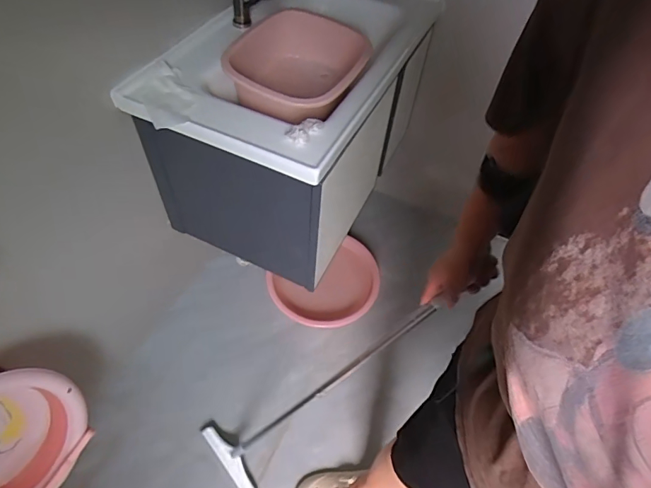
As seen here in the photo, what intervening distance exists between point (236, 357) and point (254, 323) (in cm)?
13.3

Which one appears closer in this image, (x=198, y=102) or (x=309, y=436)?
(x=198, y=102)

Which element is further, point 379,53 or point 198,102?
point 379,53

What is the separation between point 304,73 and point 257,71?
13.0 cm

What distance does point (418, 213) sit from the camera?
74.72 inches

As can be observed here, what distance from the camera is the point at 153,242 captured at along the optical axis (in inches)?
48.76

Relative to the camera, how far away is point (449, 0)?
122.5cm

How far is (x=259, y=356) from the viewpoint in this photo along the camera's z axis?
1.398 meters

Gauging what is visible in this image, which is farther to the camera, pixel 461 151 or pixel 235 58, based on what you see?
pixel 461 151

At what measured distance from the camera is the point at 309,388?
135.9cm

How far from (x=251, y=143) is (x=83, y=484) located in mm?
968

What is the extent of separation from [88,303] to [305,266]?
1.970 feet

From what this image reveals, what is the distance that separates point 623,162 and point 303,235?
1.033 metres

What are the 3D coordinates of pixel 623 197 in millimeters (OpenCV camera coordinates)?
(123, -19, 183)

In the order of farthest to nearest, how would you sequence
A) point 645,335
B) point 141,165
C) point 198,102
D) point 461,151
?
1. point 461,151
2. point 141,165
3. point 198,102
4. point 645,335

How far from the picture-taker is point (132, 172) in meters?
1.059

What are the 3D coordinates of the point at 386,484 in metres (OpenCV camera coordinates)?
(0.145, 0.579, 1.076)

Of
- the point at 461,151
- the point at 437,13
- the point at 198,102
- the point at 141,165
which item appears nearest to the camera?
the point at 198,102

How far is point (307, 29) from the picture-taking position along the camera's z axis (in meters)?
1.126

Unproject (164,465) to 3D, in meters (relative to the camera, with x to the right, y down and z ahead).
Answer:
(-0.435, 0.594, 1.175)

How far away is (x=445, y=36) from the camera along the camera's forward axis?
4.274ft

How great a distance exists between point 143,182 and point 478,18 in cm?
113.5

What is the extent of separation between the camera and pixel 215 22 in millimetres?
1088
